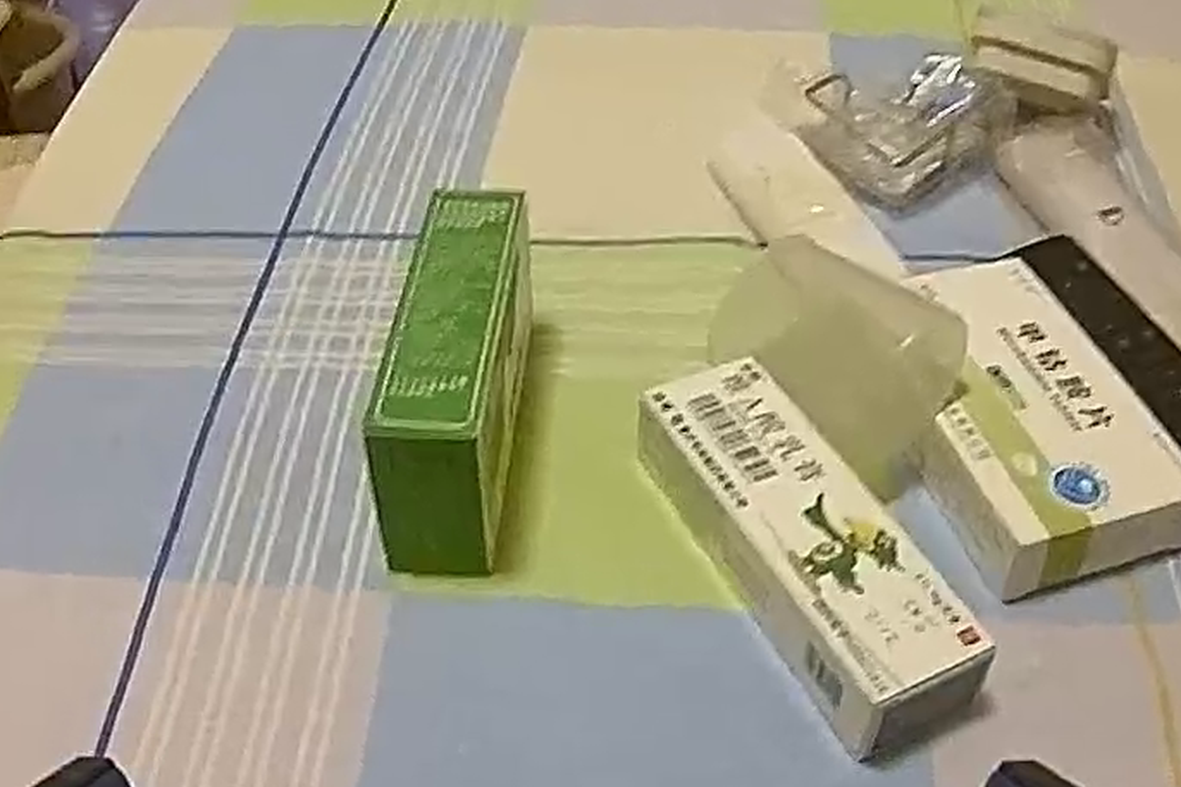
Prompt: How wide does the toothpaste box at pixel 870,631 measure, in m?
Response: 0.045 meters

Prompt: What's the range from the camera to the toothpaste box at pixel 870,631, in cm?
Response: 31.3 centimeters

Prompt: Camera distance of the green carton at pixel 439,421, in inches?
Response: 12.8 inches

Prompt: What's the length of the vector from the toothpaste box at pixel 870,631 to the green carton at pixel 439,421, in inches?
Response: 4.8 inches

